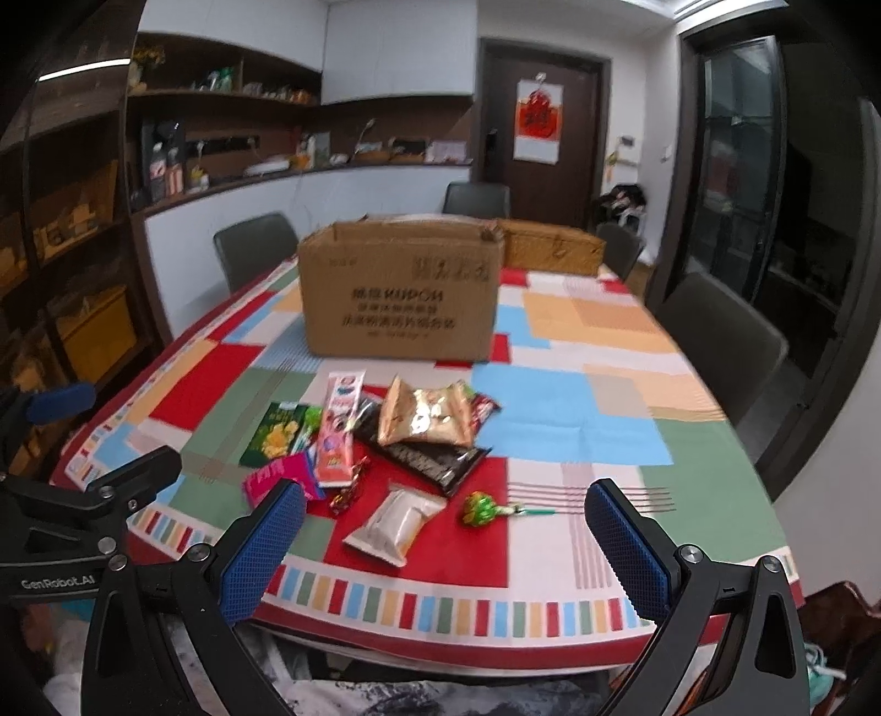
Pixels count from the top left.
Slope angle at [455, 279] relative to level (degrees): 90 deg
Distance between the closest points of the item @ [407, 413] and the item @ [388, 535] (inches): 2 in
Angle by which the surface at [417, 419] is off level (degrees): 37 deg
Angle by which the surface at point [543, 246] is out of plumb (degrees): 3 deg
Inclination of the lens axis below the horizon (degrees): 33 deg
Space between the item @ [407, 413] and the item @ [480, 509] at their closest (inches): 2 in
